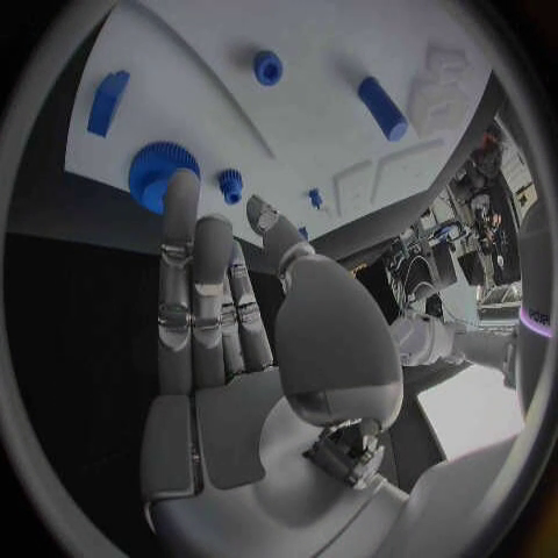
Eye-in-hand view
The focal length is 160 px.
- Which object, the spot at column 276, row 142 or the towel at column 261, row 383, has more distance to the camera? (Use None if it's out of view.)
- None
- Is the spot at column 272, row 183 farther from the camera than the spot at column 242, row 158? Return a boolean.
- true
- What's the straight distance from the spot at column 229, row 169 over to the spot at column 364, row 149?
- about 137 mm
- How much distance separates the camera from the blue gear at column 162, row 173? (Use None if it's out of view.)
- about 86 mm
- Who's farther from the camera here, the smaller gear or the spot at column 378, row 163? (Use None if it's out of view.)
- the spot at column 378, row 163
